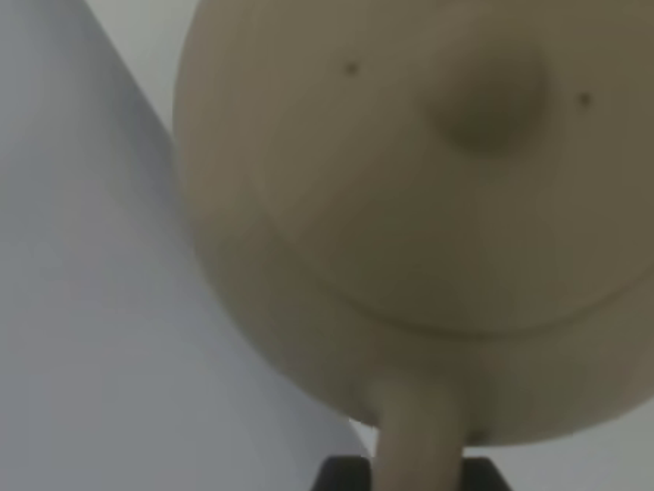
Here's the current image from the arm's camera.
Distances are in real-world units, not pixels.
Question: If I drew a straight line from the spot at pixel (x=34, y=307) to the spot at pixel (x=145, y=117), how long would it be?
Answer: 3.0 inches.

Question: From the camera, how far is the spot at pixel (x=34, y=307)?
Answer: 12.6 inches.

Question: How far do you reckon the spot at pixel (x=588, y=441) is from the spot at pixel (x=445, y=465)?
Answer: 8.3 inches.

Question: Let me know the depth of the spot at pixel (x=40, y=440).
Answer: 12.8 inches.

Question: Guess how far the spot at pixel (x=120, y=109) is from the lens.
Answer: 12.5 inches.

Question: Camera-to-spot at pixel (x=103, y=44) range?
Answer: 12.0 inches.

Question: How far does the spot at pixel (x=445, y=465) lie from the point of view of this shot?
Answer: 4.1 inches.

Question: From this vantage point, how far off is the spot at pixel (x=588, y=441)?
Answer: 11.6 inches.

